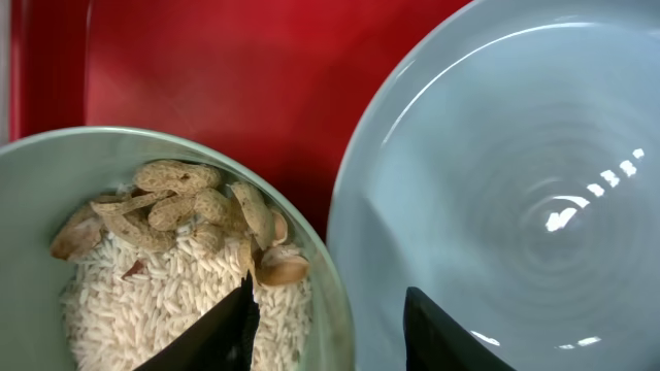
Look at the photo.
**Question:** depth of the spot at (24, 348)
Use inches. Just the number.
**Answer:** 4.4

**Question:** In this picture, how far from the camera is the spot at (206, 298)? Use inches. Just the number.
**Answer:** 4.9

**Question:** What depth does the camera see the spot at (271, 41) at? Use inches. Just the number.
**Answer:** 4.7

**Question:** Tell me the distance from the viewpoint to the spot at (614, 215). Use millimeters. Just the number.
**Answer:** 132

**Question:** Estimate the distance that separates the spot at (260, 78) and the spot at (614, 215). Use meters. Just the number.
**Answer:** 0.148

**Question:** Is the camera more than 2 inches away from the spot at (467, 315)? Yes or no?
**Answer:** Yes

